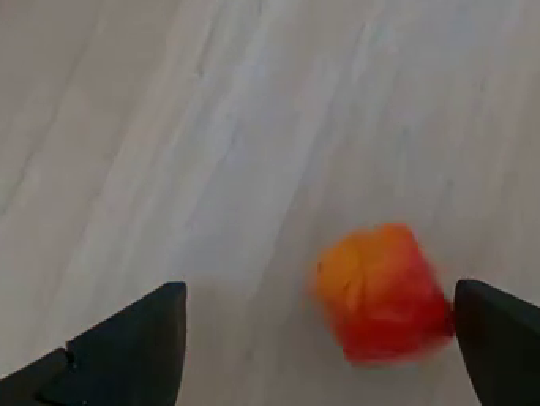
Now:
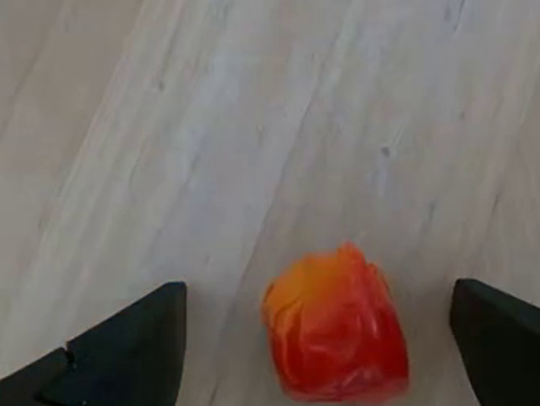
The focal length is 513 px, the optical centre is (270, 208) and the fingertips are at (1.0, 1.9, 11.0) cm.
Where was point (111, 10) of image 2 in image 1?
[154, 4]
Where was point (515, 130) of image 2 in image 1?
[522, 117]
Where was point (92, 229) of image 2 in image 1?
[136, 207]
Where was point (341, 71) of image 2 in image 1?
[365, 62]
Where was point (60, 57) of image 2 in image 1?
[107, 48]
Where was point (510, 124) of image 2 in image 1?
[517, 113]
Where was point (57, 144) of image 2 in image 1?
[105, 127]
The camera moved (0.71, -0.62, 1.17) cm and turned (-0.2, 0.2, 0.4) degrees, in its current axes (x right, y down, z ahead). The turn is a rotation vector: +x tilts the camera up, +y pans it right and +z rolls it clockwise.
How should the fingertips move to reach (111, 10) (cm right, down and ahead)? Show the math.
In image 1: (154, 4)
Lens distortion: small
Corrected for the turn = (154, 4) rotated by (0.2, -0.2, -0.4) degrees = (151, 3)
Disparity in x = 151 - 111 = 40 px
Pixels from centre = 151 - 270 = -119 px
Depth = (focal length * move right - pixels from centre * move ahead) / disparity = (513 * 0.71 - (-119) * 1.17) / 40 = (364.23 - (-139.23)) / 40 = 503.46 / 40 = 12.6 cm
Right of the camera = (x - centre x) * depth / focal length = (111 - 270) * 12.6 / 513 = -3.9 cm
Down from the camera = (y - centre y) * depth / focal length = (10 - 208) * 12.6 / 513 = -4.9 cm
Offset = (right, down, depth) - fingertips = (-3.9, -4.9, 12.6) - (1.0, 1.9, 11.0) = (-4.9, -6.8, 1.6) cm
Would the fingertips close on that exact spot? no
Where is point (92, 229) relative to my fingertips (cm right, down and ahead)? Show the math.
In image 1: (136, 207)
Lens distortion: small
Corrected for the turn = (136, 207) rotated by (0.2, -0.2, -0.4) degrees = (134, 206)
Disparity in x = 134 - 92 = 42 px
Pixels from centre = 134 - 270 = -136 px
Depth = (focal length * move right - pixels from centre * move ahead) / disparity = (513 * 0.71 - (-136) * 1.17) / 42 = (364.23 - (-159.12)) / 42 = 523.35 / 42 = 12.5 cm
Right of the camera = (x - centre x) * depth / focal length = (92 - 270) * 12.5 / 513 = -4.3 cm
Down from the camera = (y - centre y) * depth / focal length = (229 - 208) * 12.5 / 513 = 0.5 cm
Offset = (right, down, depth) - fingertips = (-4.3, 0.5, 12.5) - (1.0, 1.9, 11.0) = (-5.3, -1.4, 1.5) cm
Would the fingertips close on that exact spot? no
